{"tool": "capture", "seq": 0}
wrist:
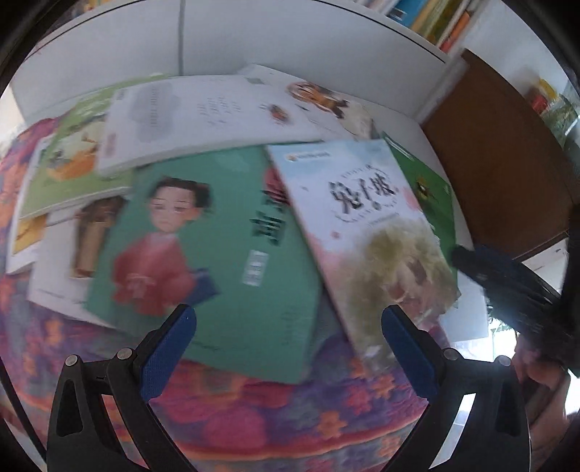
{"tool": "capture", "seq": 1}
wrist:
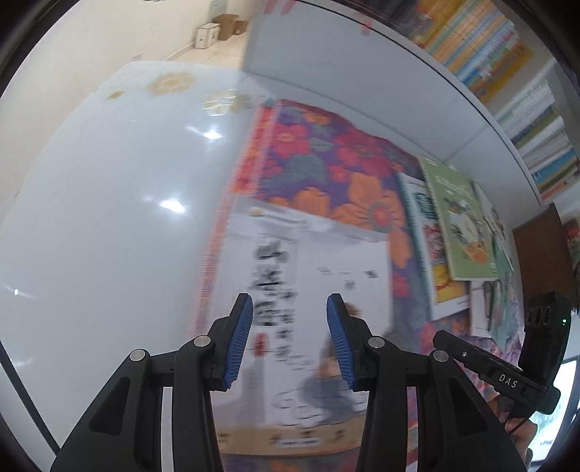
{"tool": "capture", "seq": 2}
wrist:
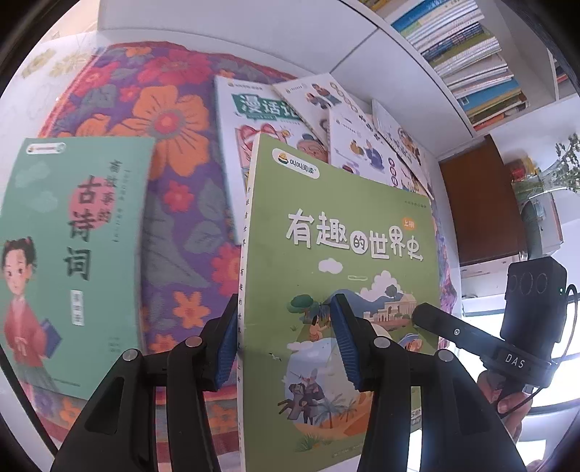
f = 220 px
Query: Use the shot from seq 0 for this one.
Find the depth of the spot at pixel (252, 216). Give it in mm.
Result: 176 mm
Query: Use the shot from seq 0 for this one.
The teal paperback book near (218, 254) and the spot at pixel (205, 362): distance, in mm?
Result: 78 mm
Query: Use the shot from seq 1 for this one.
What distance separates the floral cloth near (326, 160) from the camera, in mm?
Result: 263 mm
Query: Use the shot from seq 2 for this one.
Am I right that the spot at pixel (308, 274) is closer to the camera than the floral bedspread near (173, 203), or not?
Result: yes
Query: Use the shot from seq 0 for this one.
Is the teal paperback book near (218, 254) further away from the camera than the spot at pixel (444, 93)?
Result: no
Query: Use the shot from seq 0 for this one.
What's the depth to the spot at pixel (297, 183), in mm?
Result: 195 mm
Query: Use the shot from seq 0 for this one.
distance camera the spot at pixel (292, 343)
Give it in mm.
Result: 155 mm
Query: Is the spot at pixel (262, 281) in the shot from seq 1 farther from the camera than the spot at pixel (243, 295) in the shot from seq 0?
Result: yes
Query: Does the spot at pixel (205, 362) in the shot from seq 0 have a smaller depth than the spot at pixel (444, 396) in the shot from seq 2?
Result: no
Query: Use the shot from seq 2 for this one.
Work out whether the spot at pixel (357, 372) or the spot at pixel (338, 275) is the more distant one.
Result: the spot at pixel (338, 275)
